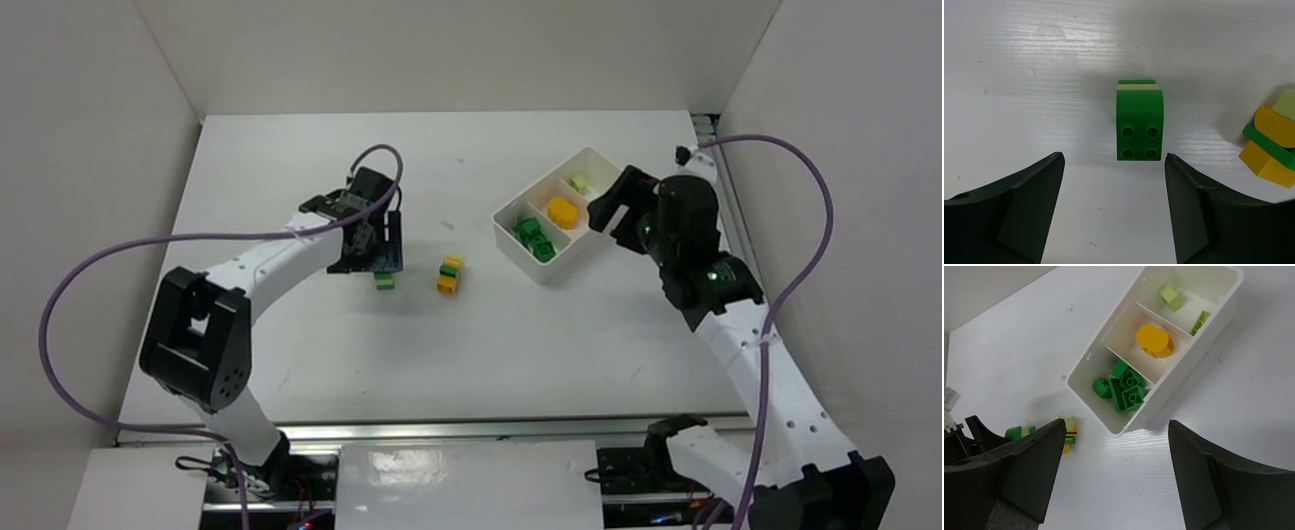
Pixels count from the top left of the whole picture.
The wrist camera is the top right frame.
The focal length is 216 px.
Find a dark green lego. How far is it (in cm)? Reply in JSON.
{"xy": [1140, 123], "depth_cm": 14.1}
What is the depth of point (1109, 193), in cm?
23.7
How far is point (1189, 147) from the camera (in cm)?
21.0
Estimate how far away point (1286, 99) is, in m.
0.165
